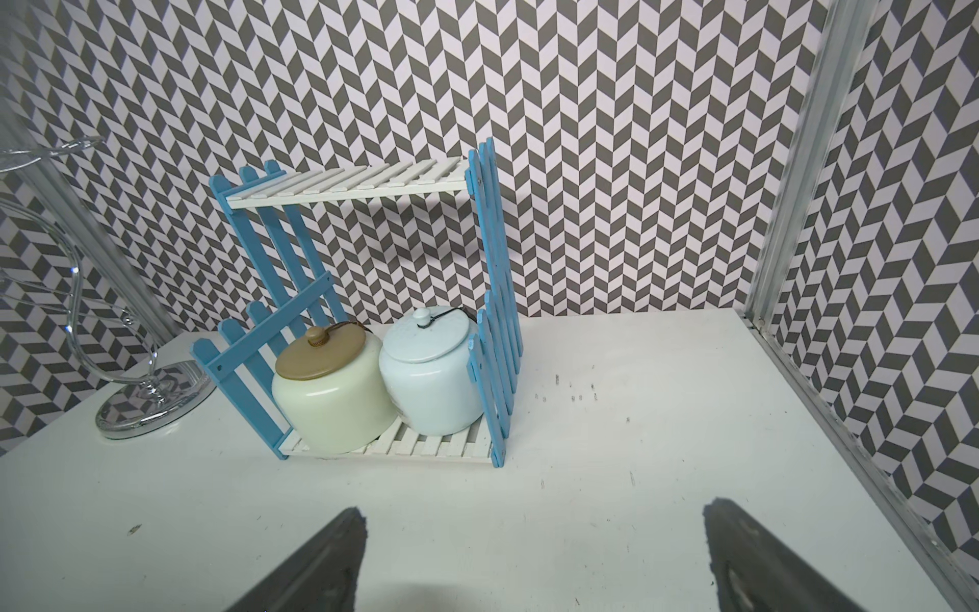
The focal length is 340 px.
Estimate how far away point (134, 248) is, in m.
0.642
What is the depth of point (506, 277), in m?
0.472
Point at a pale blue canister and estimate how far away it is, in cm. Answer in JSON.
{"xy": [430, 386], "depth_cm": 36.6}
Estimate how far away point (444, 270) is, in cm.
61.1
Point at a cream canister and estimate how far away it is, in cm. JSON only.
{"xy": [331, 403], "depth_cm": 38.0}
